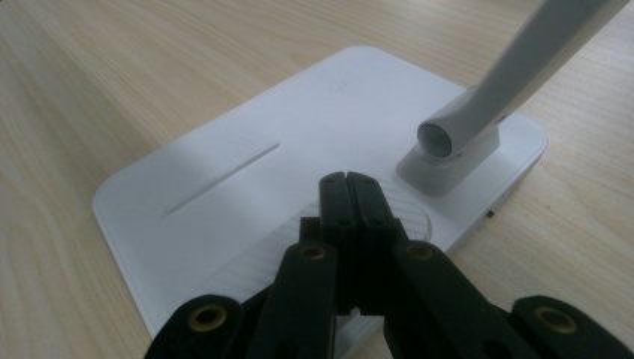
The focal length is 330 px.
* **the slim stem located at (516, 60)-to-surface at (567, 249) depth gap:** 5.0cm
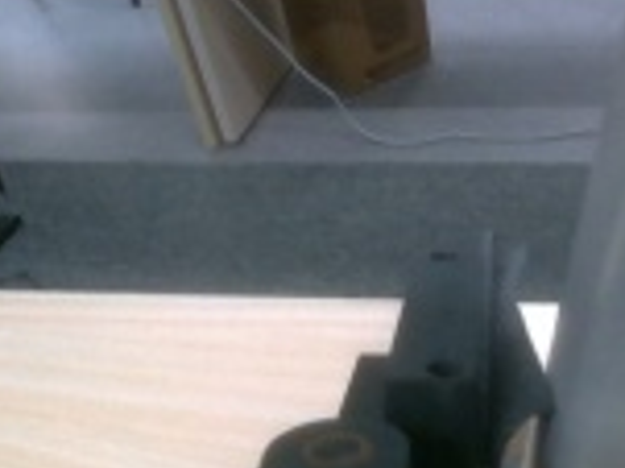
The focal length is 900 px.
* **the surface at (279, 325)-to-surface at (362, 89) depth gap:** 149.5cm
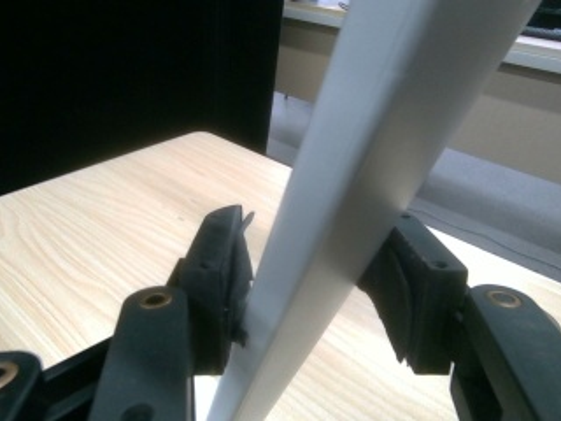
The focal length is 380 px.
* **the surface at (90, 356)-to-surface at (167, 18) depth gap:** 89.3cm
